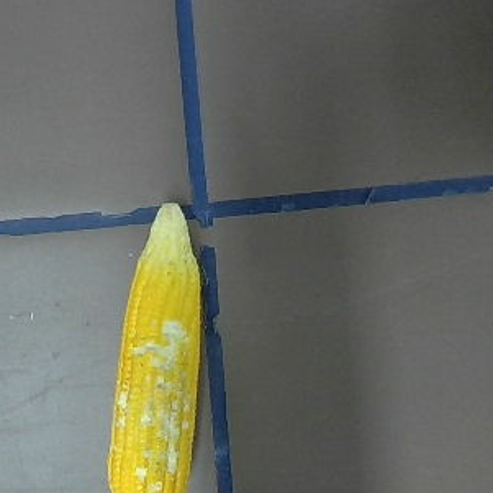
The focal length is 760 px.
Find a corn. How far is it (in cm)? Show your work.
Location: (158, 385)
Edges: (120, 354), (198, 362)
Size in the image = √((198 − 120)² + (362 − 354)²) = 78 px
True size ≈ 4.7 cm
Depth = focal length × true size / size in the image = 760 × 4.7 / 78 = 45.8 cm
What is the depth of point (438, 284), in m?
0.480
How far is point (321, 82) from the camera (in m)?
0.464
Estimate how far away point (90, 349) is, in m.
0.492
